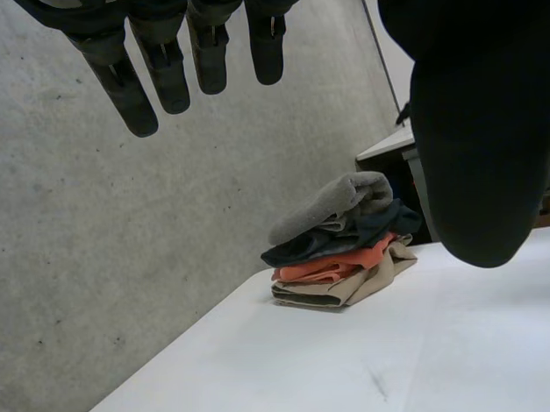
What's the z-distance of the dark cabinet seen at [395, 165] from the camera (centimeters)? 194.9 cm
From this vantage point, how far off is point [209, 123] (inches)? 39.3 in
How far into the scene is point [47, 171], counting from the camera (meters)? 0.640 m
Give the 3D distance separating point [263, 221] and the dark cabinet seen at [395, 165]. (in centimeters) 114.7 cm
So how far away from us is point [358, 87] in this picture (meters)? 2.035 m
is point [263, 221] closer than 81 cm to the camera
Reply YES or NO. NO
